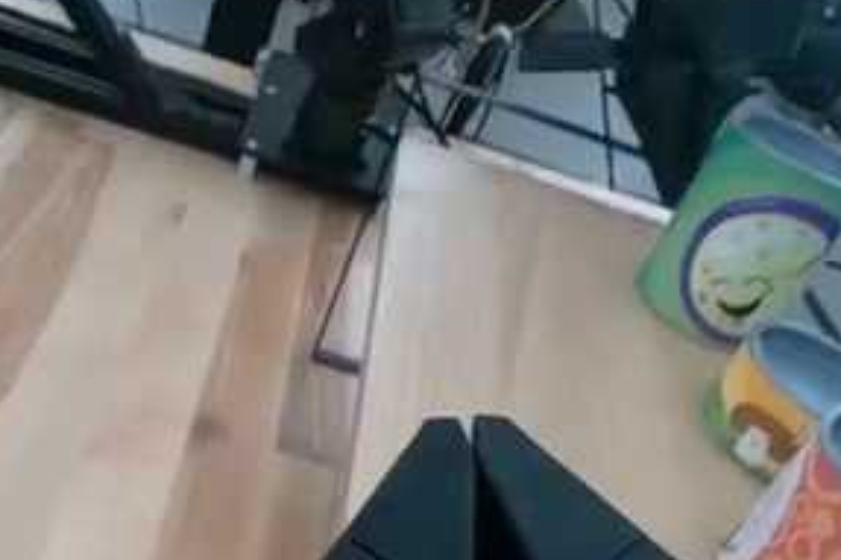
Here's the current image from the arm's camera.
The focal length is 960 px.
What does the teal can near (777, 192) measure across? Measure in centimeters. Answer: 5.9
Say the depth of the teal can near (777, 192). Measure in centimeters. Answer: 37.3
